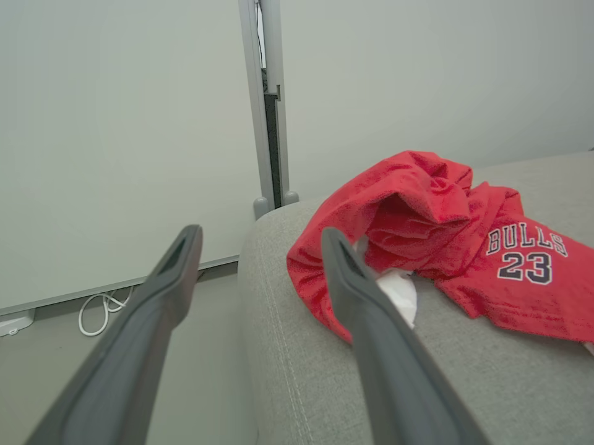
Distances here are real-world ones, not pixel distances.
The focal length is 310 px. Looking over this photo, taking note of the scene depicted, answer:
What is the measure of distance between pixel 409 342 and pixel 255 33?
0.67 m

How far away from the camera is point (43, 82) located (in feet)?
1.63

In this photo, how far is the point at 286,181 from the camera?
2.526 feet

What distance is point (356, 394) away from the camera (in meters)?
0.23

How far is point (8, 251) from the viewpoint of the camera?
618 mm

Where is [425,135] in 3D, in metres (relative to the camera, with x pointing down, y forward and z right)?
(-0.232, 0.831, 0.336)

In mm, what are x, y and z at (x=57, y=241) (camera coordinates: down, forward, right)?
(45, 646, -559)

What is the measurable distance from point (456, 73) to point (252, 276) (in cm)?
72.3

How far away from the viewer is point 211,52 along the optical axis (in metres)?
0.57

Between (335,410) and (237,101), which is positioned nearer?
(335,410)

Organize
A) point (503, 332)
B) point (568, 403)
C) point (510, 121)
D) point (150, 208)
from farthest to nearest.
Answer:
1. point (510, 121)
2. point (150, 208)
3. point (503, 332)
4. point (568, 403)

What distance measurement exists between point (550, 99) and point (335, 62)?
27.06 inches

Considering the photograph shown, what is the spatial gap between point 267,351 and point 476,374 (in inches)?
6.91

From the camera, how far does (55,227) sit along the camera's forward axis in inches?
24.76

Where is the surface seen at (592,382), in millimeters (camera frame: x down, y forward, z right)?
(111, 218, 205)

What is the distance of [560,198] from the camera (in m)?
0.43

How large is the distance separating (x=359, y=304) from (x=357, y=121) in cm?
73.1

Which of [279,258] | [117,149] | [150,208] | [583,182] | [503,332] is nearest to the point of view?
[503,332]

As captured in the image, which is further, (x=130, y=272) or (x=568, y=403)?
(x=130, y=272)

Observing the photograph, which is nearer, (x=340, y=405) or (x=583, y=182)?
(x=340, y=405)

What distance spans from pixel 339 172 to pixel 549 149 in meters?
0.72

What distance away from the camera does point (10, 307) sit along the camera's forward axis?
0.68 meters

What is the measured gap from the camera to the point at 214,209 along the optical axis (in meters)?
0.74
